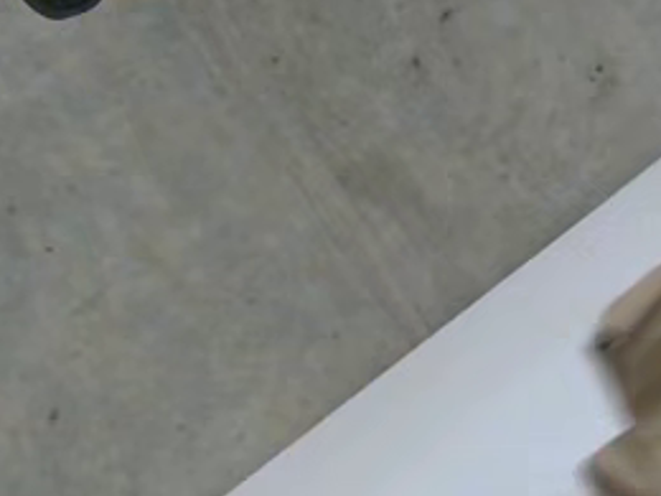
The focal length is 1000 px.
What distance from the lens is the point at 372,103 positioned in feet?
2.13

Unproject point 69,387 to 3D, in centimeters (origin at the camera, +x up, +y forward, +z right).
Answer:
(-8.2, 61.0, -15.1)

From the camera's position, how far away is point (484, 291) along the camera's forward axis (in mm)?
668

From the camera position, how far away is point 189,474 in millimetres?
625

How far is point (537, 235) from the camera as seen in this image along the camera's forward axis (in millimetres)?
676

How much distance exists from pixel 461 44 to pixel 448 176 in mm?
90

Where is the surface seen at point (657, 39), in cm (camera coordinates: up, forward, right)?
(15.2, 69.9, 23.7)

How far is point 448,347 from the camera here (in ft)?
1.99

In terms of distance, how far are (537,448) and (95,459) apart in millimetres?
311

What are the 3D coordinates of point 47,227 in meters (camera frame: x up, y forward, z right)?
(0.012, 0.606, -0.164)

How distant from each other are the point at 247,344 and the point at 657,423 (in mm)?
332

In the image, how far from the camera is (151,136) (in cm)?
61.9

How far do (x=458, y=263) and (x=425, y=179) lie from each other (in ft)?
0.20

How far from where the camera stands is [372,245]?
0.65 meters

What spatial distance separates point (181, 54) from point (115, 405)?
0.707ft

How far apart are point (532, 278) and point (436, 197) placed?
0.289 feet

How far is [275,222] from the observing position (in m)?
0.64

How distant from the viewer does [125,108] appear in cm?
61.6
